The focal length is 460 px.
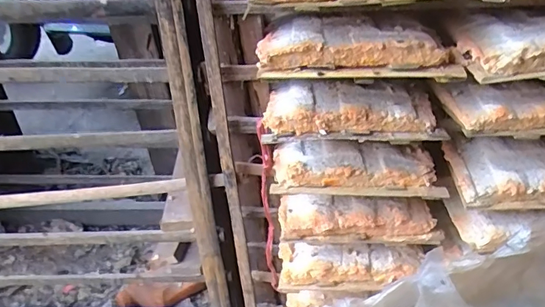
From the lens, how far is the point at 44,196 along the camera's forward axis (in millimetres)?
773

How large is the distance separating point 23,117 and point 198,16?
0.711 m

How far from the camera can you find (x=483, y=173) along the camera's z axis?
59.7cm

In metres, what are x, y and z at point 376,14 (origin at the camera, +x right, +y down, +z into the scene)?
(0.135, -0.179, 0.583)

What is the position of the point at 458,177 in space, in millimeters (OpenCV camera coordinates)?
(251, 33, 603)

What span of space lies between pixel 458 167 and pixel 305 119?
234 millimetres

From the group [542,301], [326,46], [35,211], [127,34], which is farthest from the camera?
[35,211]

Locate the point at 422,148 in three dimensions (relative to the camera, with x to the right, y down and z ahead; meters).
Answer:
(0.221, -0.008, 0.665)

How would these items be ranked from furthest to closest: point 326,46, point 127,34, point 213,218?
point 127,34
point 213,218
point 326,46

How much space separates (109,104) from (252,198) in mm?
465

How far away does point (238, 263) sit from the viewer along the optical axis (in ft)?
2.523

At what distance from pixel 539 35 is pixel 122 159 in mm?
1132

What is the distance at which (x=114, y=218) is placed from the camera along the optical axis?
1191 mm

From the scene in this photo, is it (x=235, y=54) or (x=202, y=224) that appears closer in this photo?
(x=235, y=54)

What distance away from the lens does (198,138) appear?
675 millimetres

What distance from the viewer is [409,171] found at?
60.5 cm

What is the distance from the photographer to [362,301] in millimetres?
651

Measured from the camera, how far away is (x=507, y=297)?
1.957ft

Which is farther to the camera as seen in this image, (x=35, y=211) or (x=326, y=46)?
(x=35, y=211)

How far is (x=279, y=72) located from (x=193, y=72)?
15.6cm

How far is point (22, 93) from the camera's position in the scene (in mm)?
1035

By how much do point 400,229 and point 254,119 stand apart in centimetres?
25.7

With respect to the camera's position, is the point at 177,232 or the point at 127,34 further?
the point at 127,34
